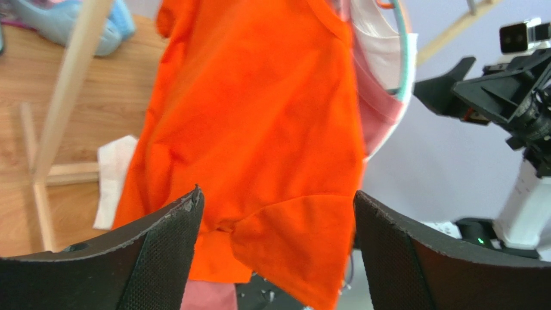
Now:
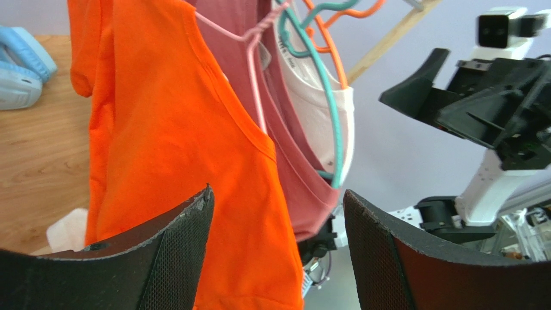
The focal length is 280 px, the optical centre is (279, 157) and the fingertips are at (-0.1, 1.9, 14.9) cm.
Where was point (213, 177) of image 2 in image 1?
[278, 79]
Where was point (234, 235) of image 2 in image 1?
[294, 132]
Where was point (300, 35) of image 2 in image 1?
out of view
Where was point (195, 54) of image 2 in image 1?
out of view
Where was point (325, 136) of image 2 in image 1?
[386, 77]
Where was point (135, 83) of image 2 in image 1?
[219, 10]
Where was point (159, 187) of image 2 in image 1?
[219, 98]
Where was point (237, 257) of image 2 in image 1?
[293, 155]
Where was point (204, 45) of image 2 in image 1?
out of view
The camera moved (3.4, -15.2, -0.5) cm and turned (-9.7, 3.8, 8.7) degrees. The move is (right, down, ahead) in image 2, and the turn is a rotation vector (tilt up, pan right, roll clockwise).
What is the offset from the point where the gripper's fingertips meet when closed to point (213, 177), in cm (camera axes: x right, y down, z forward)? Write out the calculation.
Match in image 1: (278, 79)
Lens distortion: small
Without the rotation = (278, 79) rotated by (9.7, -3.8, -8.7) degrees = (242, 27)
Disparity in y = 27 - 177 = -150 px
Pixels from centre = 27 - 157 = -130 px
Depth = (focal length · move down - pixels from centre · move ahead) / disparity = (280 · (-15.2) - (-130) · (-0.5)) / (-150) = (-4256 - 65) / (-150) = -4321 / (-150) = 28.8 cm
Right of the camera = (x - centre x) · depth / focal length = (213 - 279) · 28.8 / 280 = -6.8 cm
Down from the camera = (y - centre y) · depth / focal length = (177 - 157) · 28.8 / 280 = 2.1 cm
From the fingertips = (right, down, depth) - fingertips = (-6.8, 2.1, 28.8) - (-0.1, 1.9, 14.9) = (-6.7, 0.2, 13.9) cm
Between the fingers? no
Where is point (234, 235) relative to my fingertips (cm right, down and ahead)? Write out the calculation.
Match in image 1: (294, 132)
Lens distortion: small
Without the rotation = (294, 132) rotated by (9.7, -3.8, -8.7) degrees = (268, 83)
Disparity in y = 83 - 235 = -152 px
Pixels from centre = 83 - 157 = -74 px
Depth = (focal length · move down - pixels from centre · move ahead) / disparity = (280 · (-15.2) - (-74) · (-0.5)) / (-152) = (-4256 - 37) / (-152) = -4293 / (-152) = 28.2 cm
Right of the camera = (x - centre x) · depth / focal length = (234 - 279) · 28.2 / 280 = -4.5 cm
Down from the camera = (y - centre y) · depth / focal length = (235 - 157) · 28.2 / 280 = 7.9 cm
From the fingertips = (right, down, depth) - fingertips = (-4.5, 7.9, 28.2) - (-0.1, 1.9, 14.9) = (-4.4, 6.0, 13.3) cm
Between the fingers? no
